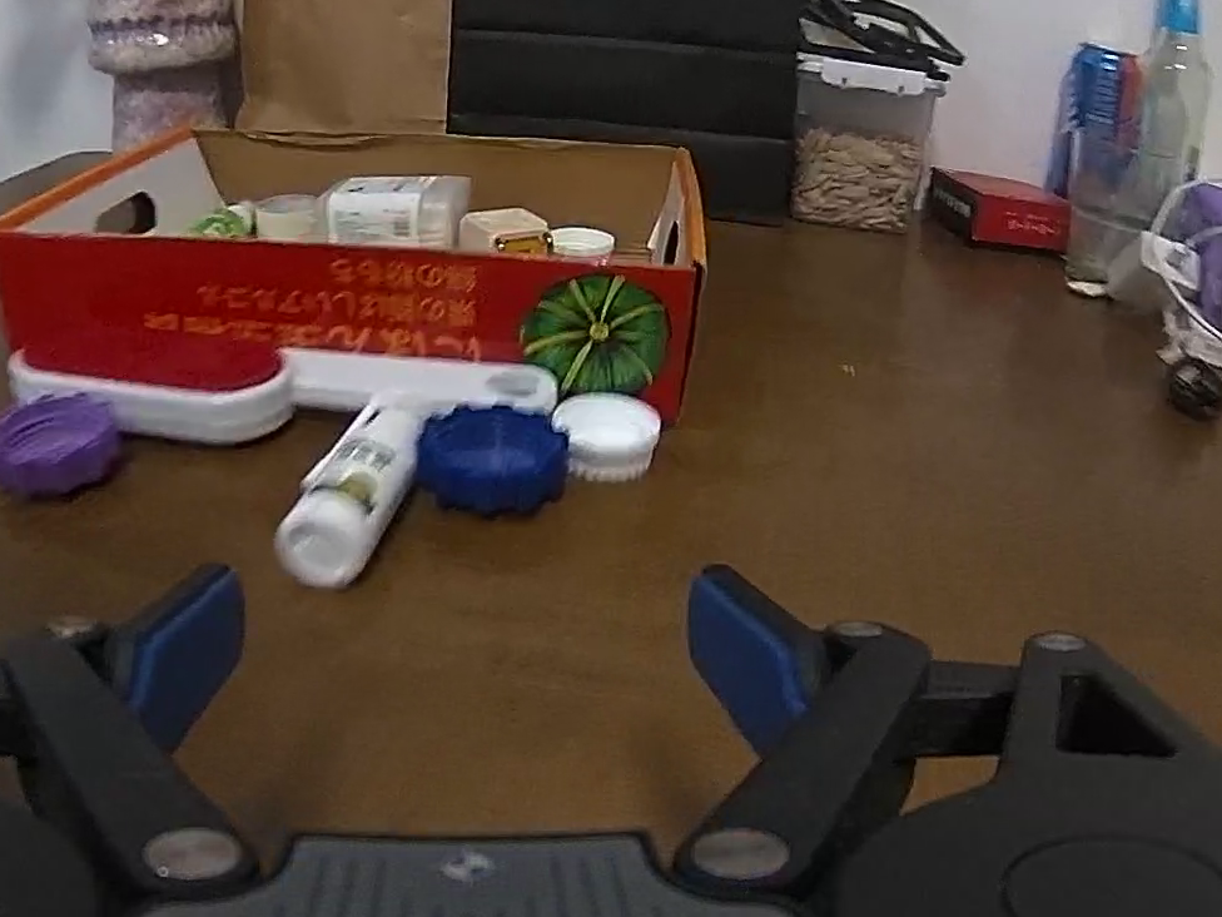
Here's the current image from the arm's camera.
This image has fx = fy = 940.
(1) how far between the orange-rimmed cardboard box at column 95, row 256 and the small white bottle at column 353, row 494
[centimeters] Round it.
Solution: Around 19 cm, point to point.
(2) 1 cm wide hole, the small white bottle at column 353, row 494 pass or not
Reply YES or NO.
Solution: NO.
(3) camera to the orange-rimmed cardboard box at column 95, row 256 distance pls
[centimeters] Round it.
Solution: About 39 cm.
